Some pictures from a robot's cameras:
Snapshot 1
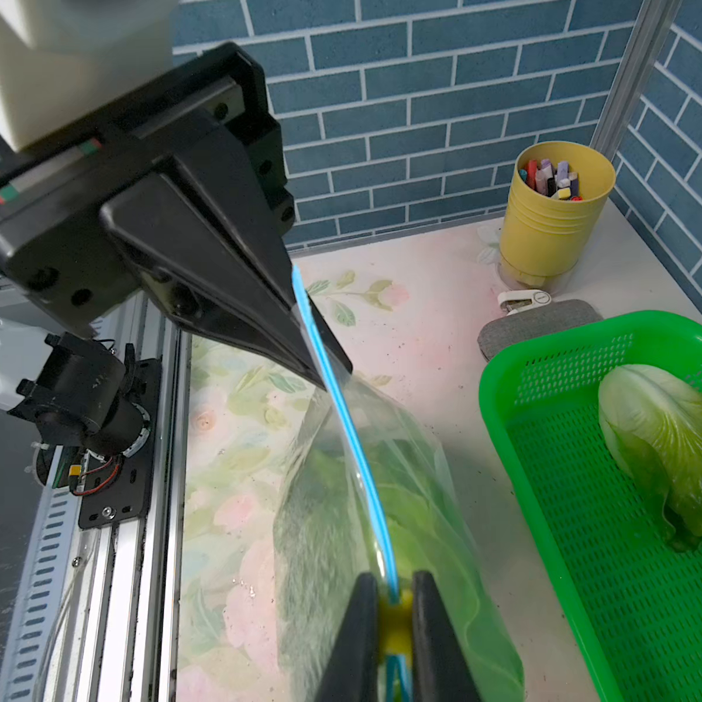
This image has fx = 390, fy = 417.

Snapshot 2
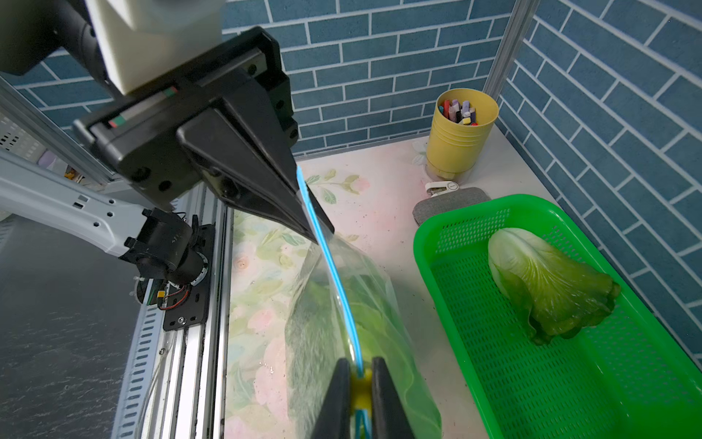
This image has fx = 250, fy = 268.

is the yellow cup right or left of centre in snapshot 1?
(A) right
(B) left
A
